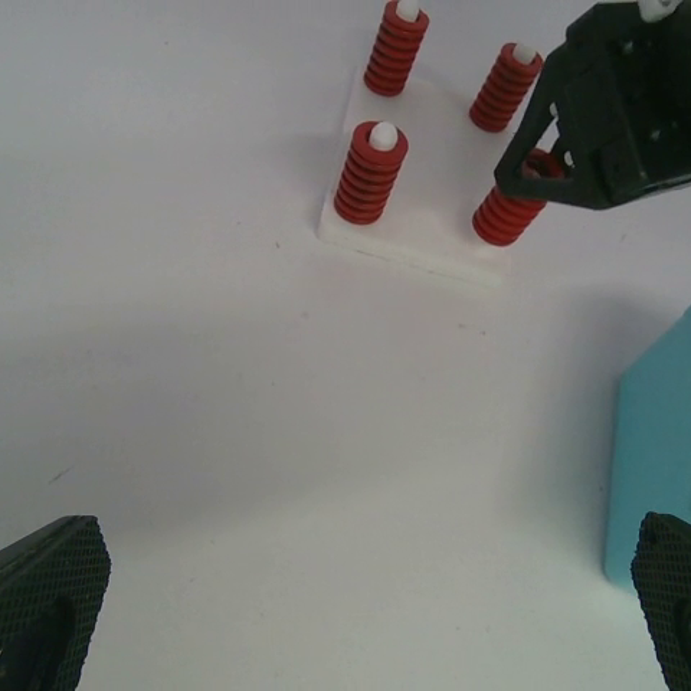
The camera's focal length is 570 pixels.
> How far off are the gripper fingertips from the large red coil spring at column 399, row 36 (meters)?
0.345
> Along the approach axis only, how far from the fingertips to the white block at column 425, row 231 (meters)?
0.268
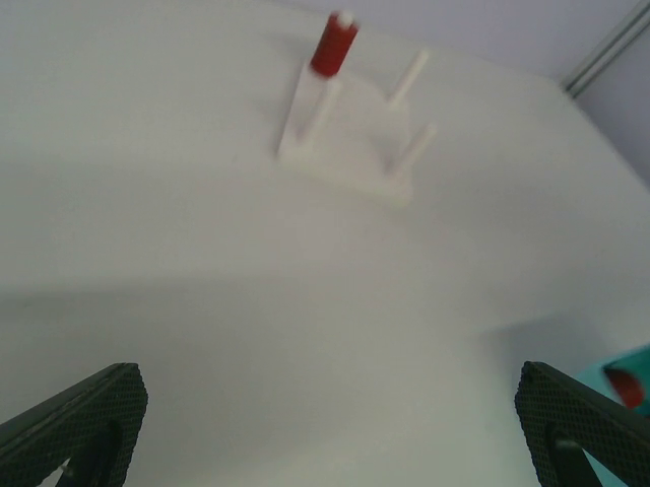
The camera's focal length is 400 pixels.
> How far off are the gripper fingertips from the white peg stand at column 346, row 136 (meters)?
0.287
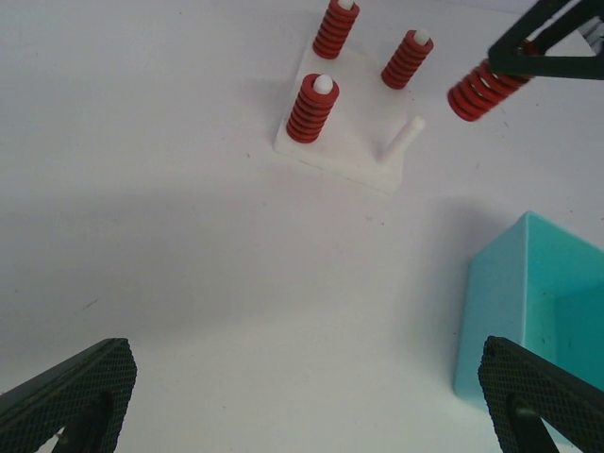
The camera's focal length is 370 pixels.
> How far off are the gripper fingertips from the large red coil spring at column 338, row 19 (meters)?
0.338
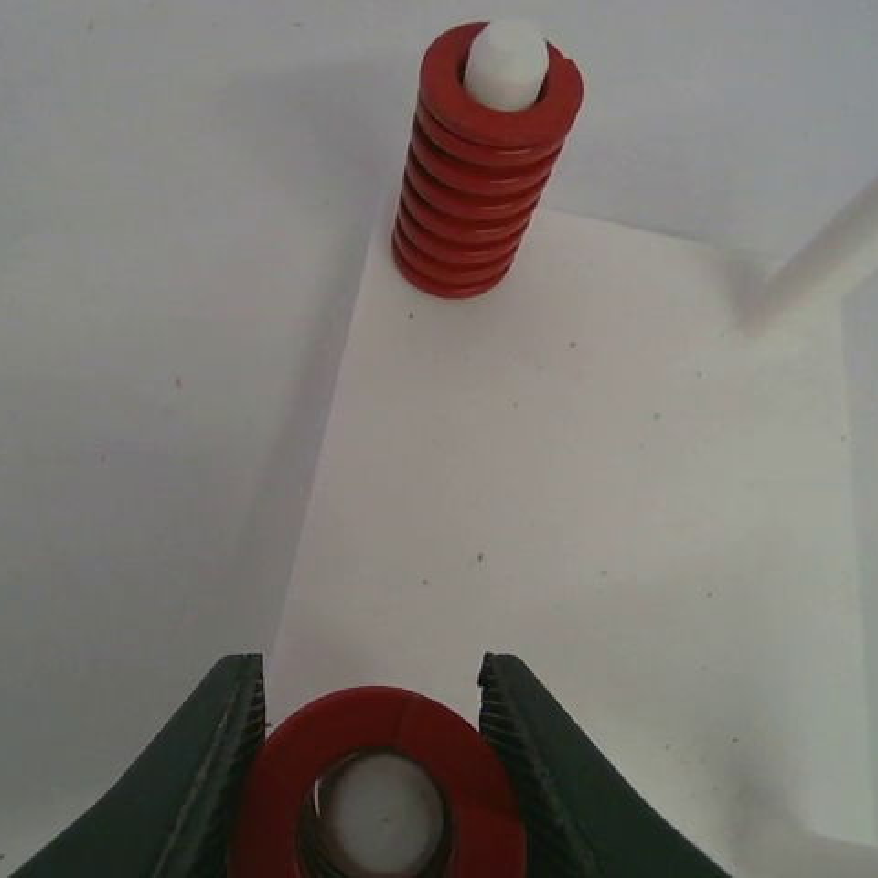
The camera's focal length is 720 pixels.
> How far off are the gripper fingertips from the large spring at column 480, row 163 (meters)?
0.094
